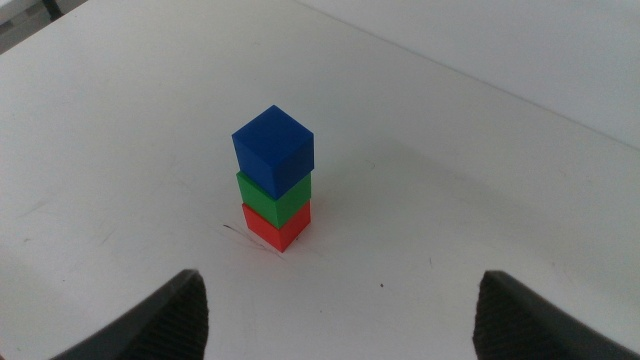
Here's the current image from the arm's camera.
Please say distance from gripper finger tip until the green cube at [276, 210]. Roughly is fine.
About 30 centimeters

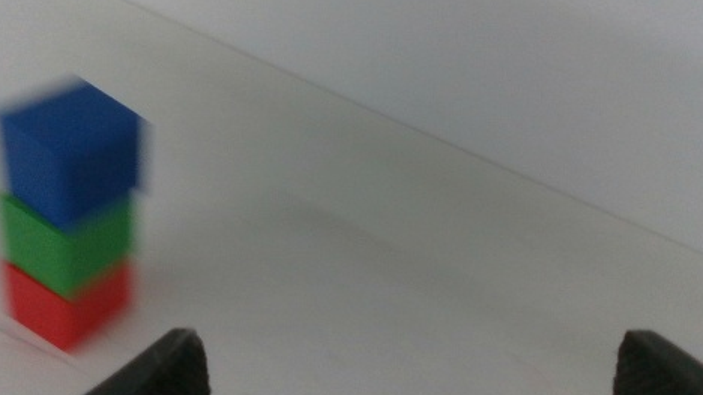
Please say distance from gripper finger tip until the blue cube at [69, 132]. Roughly is fine.
About 28 centimeters

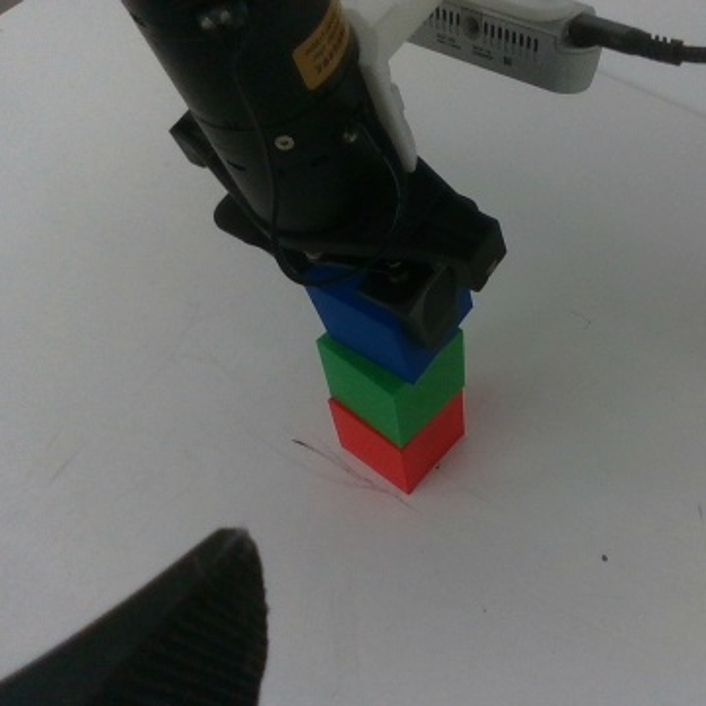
Please say distance from gripper finger tip until the green cube at [393, 403]. Roughly is fine.
About 29 centimeters

